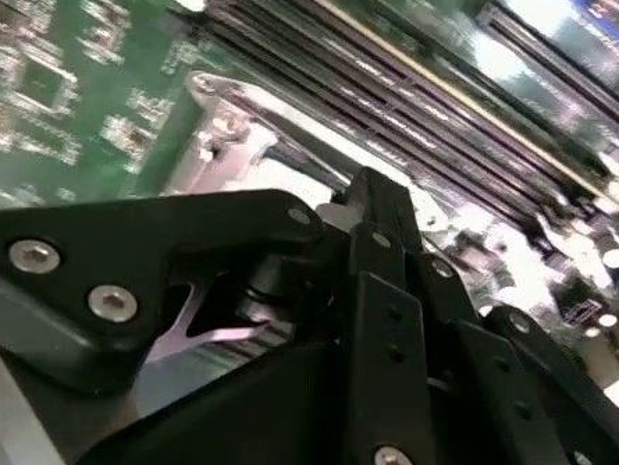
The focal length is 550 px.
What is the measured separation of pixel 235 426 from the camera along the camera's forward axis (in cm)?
7.0

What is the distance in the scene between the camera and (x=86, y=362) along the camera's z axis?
7.1cm

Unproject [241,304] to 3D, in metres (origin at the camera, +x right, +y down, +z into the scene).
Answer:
(-0.014, 0.015, 0.113)

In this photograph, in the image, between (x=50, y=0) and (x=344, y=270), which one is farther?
(x=50, y=0)

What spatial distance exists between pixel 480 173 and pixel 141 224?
0.442ft

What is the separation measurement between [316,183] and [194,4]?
0.07 metres

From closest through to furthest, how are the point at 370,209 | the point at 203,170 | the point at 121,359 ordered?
1. the point at 121,359
2. the point at 370,209
3. the point at 203,170

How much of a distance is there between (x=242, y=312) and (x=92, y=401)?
42 millimetres

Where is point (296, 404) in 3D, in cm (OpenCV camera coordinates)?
(-0.2, 2.4, 7.7)

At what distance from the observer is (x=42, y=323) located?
0.07m

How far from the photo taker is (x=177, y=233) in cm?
9.5

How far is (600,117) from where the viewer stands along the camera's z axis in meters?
0.17

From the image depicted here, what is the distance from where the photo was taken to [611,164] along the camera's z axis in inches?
7.46

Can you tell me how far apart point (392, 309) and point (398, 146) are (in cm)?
10.5

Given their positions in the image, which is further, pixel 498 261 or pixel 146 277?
pixel 498 261

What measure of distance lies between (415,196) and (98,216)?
132 mm

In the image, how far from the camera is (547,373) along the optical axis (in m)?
0.11

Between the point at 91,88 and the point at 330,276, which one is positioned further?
the point at 91,88

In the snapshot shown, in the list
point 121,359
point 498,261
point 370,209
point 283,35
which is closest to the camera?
point 121,359

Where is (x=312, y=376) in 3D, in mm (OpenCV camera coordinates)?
(0, 22, 84)

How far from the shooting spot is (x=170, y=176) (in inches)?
7.99

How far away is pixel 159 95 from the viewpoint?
18.6 centimetres

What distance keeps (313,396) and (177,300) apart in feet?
0.11
